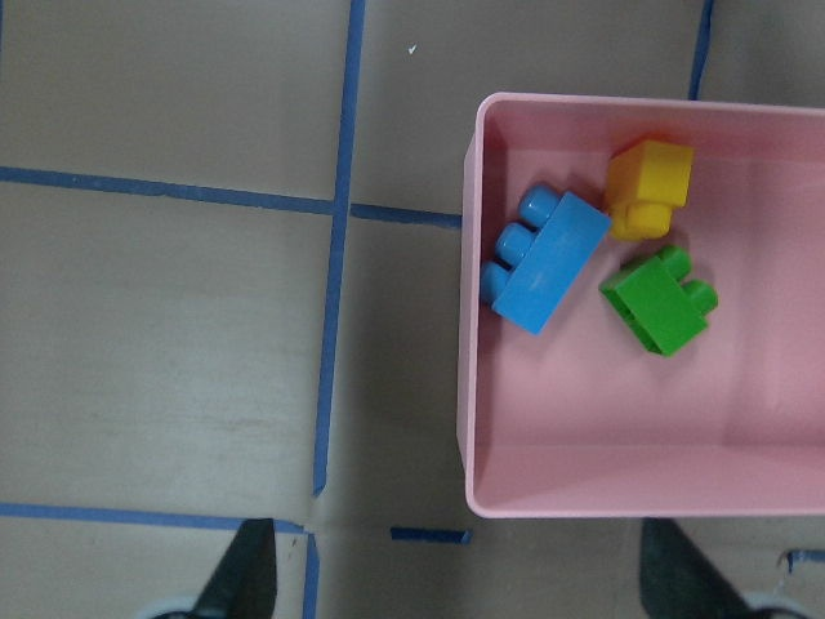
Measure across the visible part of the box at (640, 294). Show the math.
Physical size ≈ 23.7 cm
Opposite edges: (640, 101), (640, 517)
Apparent size = 517 − 101 = 416 px
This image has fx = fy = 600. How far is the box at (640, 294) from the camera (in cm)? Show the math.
Depth = focal length × physical size / apparent size = 600 × 23.7 / 416 = 34.2 cm
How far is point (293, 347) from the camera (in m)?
0.429
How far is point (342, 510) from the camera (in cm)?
44.4
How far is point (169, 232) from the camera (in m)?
0.415
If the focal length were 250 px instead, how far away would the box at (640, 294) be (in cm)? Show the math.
Depth = focal length × physical size / apparent size = 250 × 23.7 / 416 = 14.2 cm
